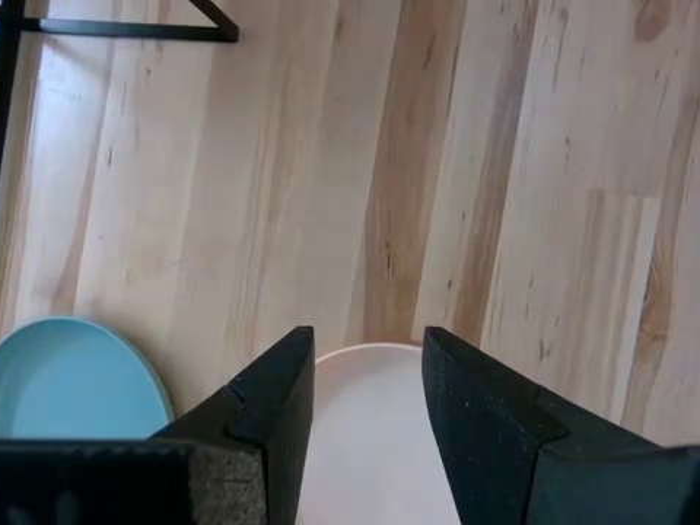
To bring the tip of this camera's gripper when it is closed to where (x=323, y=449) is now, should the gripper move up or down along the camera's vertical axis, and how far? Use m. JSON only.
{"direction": "down", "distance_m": 0.111}

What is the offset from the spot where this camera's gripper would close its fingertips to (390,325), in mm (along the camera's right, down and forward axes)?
(21, 23, 211)

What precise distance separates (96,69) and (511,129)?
32.3 centimetres

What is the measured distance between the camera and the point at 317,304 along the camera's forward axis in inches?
13.06

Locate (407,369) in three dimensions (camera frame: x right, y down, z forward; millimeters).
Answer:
(38, 71, 314)

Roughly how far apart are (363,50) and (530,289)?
197mm

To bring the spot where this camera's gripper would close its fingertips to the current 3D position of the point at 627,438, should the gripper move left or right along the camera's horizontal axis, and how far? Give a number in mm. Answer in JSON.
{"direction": "right", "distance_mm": 30}

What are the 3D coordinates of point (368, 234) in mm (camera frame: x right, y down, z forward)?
(12, -19, 326)

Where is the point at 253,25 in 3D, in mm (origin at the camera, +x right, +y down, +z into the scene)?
(-72, -176, 347)

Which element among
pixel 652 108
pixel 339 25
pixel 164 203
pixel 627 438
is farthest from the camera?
pixel 164 203

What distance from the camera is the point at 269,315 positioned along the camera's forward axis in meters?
0.338

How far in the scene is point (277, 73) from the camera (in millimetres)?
342

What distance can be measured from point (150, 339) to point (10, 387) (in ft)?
0.444

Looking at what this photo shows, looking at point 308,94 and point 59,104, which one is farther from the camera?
point 59,104

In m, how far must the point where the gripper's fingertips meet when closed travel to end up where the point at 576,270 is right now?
0.233

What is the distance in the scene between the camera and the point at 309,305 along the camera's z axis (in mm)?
333

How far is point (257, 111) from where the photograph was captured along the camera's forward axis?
1.130 ft

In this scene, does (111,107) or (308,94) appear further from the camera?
(111,107)

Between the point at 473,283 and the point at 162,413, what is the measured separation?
9.31 inches

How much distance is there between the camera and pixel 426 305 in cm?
31.6

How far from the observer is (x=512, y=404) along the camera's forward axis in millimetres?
70

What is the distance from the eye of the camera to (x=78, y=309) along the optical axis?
14.61 inches

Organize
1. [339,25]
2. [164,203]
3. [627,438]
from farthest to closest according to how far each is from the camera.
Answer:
[164,203] > [339,25] > [627,438]

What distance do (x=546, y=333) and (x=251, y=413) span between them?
274 mm

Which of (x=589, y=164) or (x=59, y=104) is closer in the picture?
(x=589, y=164)

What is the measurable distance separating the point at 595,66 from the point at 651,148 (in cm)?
6.1

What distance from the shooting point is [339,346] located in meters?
0.328
